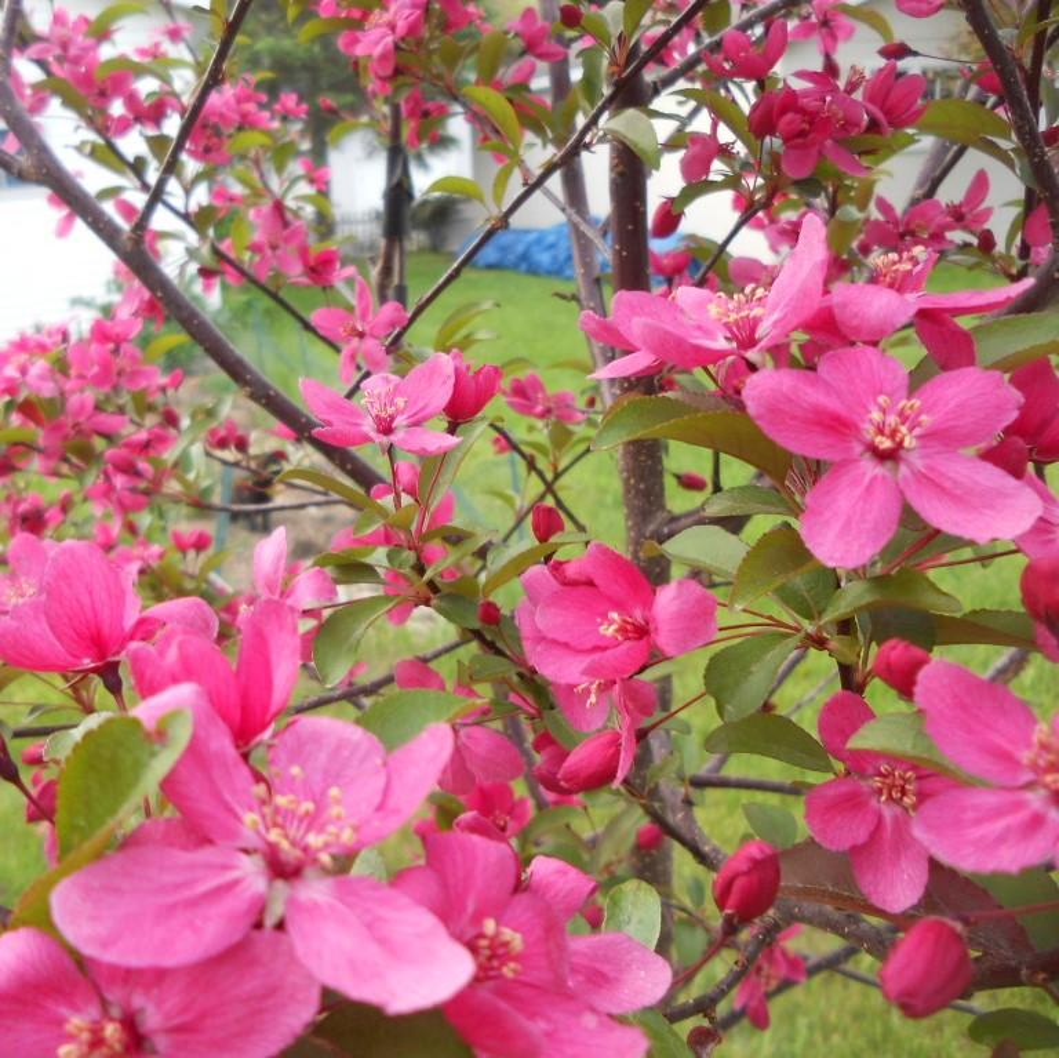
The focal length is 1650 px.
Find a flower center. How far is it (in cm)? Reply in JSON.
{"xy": [301, 828], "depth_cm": 19.5}
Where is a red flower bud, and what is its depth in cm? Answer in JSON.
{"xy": [927, 969], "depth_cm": 18.5}
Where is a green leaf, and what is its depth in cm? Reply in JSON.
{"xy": [109, 793], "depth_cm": 17.8}
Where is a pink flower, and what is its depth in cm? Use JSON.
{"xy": [275, 862], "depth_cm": 18.5}
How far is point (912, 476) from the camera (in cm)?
22.3
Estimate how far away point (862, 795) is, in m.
0.239
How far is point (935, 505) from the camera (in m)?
0.221
